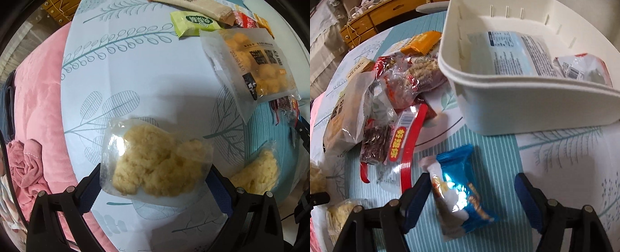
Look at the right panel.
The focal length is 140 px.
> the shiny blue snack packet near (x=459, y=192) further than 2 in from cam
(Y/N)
Y
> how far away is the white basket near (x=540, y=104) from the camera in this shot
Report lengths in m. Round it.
It's roughly 0.07 m from the lens.
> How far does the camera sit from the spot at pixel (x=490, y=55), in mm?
Maybe 145 mm.
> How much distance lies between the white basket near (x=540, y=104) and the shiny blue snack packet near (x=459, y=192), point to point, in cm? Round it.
approx 8 cm
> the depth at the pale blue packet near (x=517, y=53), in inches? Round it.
The pale blue packet near (x=517, y=53) sits about 6 in away.
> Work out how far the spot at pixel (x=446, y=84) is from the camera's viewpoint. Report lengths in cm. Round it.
About 17 cm from the camera.
